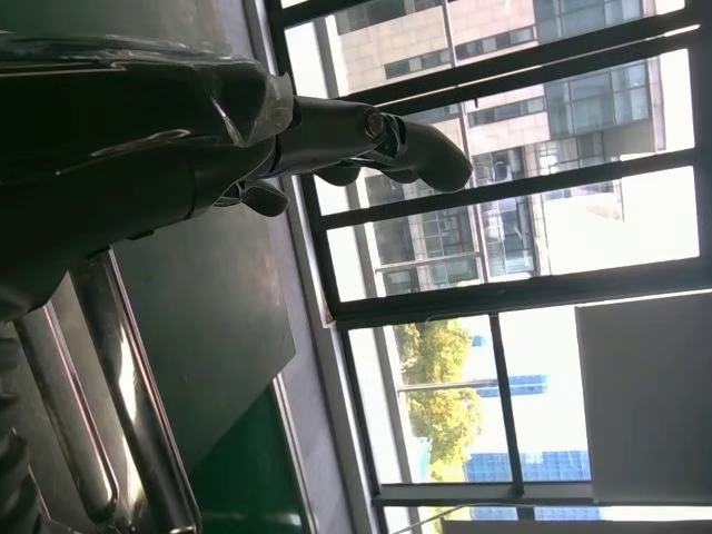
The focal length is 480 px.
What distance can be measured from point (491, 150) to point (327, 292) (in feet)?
4.176

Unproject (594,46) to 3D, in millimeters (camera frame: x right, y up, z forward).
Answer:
(1197, 1112, 2472)

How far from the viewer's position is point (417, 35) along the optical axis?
270.3 centimetres

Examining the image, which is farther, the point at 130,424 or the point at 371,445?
the point at 371,445

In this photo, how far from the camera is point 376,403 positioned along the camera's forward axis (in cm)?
312.3

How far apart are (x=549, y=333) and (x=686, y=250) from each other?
78.8cm

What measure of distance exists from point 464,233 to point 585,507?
1.758m

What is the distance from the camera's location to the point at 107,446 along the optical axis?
10.84 inches

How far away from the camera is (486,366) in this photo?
2.886 m

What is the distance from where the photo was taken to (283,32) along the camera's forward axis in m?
2.856

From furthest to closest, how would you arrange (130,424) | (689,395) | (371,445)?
(371,445) > (689,395) > (130,424)

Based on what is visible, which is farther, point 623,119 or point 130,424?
point 623,119

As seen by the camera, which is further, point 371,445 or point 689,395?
point 371,445

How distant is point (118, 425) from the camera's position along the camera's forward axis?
0.281 m

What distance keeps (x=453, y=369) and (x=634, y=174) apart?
144.7 centimetres

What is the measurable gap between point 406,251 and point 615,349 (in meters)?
1.206

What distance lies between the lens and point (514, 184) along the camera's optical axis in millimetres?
2697

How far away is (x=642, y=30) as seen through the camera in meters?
2.401

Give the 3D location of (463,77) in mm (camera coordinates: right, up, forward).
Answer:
(585, 1041, 2669)

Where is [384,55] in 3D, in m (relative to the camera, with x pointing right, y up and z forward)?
(0.159, 1.217, 2.768)

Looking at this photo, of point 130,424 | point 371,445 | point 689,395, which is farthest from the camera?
point 371,445

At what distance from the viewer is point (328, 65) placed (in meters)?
2.864

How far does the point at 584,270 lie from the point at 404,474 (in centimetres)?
170.5
